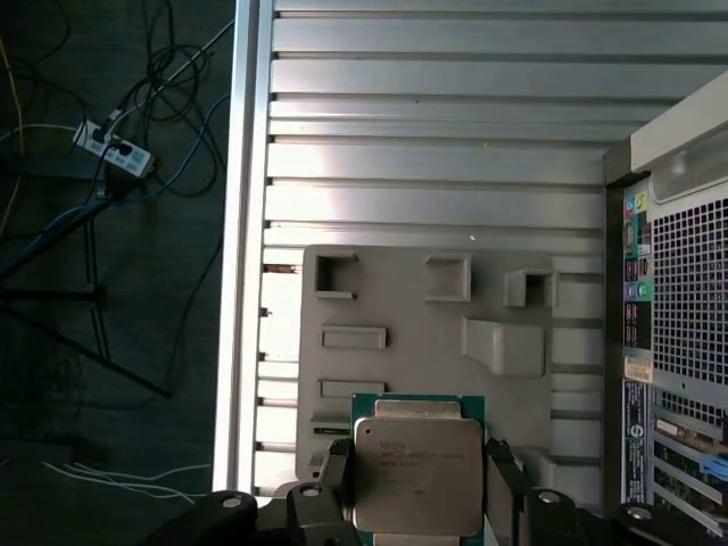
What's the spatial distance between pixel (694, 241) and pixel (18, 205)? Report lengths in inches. 62.6in
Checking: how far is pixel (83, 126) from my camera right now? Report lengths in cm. 129.0cm
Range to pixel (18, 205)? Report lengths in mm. 1298mm
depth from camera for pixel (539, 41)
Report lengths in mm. 405mm
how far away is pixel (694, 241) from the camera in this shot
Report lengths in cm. 29.0cm
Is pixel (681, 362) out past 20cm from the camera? yes
